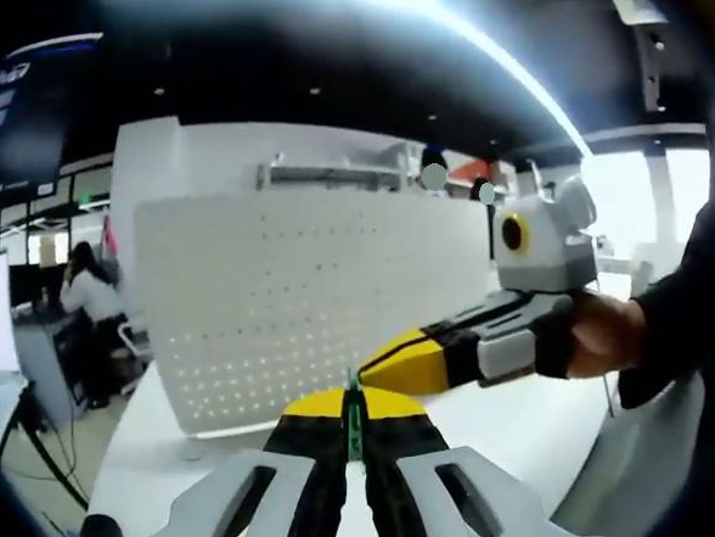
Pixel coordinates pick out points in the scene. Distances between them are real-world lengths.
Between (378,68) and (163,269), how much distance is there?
8.546 feet

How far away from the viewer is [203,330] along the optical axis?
0.303 meters

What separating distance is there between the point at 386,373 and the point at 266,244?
272 mm

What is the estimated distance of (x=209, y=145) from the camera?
225.8 cm

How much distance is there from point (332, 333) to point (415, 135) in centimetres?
363.7

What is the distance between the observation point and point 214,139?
2277 millimetres

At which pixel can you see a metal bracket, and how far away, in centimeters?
[327,173], 255.5 centimeters

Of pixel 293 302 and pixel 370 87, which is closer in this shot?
pixel 293 302

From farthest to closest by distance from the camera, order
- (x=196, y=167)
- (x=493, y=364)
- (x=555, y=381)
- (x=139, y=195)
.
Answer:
(x=196, y=167) > (x=139, y=195) > (x=555, y=381) > (x=493, y=364)

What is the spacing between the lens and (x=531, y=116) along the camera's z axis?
8.848 ft

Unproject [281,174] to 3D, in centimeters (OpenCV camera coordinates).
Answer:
(-73.9, -91.6, 233.4)

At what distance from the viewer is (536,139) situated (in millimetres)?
3348

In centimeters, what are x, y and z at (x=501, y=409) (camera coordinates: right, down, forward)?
(24.7, 23.9, 34.1)

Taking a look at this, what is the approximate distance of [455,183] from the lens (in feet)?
11.963

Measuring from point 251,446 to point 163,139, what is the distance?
9.411 feet

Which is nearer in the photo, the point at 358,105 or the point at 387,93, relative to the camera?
the point at 387,93

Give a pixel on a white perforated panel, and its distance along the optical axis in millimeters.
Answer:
[309, 309], 379 millimeters

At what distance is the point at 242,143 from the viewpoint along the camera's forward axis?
243.2 centimetres

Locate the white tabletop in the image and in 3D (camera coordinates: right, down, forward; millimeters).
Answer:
(505, 426), at (231, 244, 296)

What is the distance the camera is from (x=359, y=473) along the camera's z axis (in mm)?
258

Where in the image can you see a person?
[85, 298]
